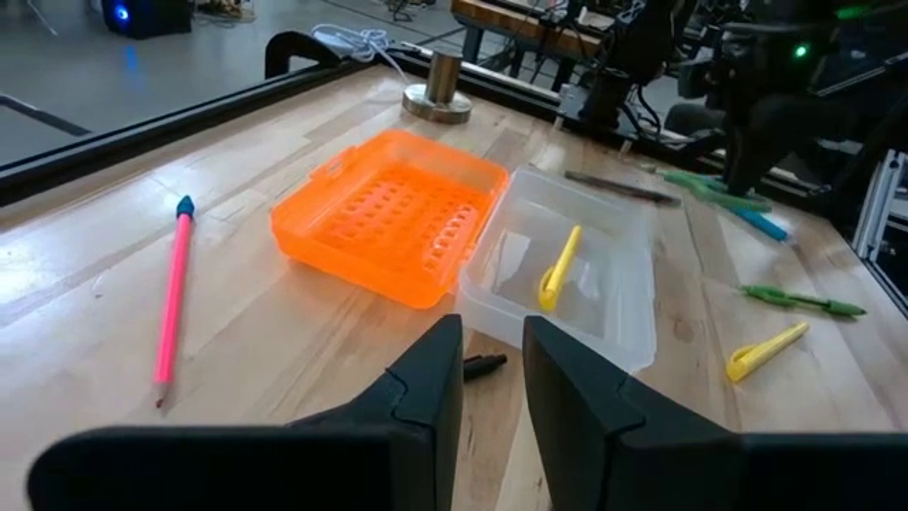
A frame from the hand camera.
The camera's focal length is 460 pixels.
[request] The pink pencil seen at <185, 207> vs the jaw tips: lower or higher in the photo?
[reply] higher
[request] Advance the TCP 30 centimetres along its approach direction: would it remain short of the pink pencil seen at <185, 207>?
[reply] no
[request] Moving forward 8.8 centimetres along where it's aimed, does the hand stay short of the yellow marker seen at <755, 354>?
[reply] yes
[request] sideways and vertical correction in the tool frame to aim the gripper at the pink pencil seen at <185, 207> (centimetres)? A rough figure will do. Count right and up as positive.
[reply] [-21, -2]
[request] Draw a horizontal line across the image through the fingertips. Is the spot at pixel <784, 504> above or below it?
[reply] below
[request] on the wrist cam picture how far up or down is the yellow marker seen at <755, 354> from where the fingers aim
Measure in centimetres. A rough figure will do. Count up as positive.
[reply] -13
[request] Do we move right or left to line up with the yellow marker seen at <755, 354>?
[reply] right
